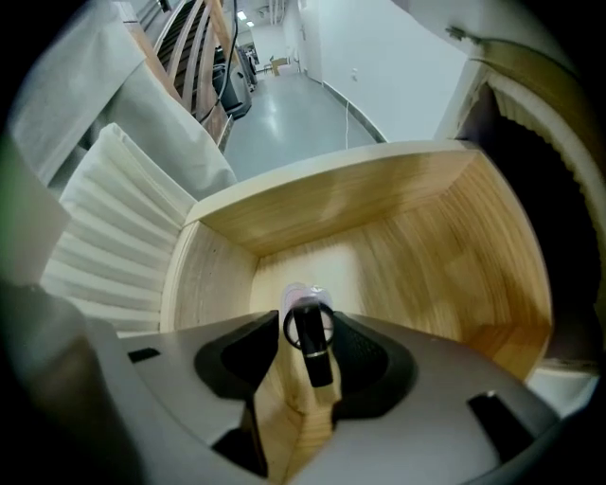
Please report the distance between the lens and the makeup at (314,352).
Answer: 0.086 metres
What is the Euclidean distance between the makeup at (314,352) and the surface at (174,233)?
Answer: 0.128 metres
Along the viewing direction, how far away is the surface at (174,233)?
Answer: 0.078 metres
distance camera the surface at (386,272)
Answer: 0.148 metres
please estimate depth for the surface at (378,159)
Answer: 0.080 metres
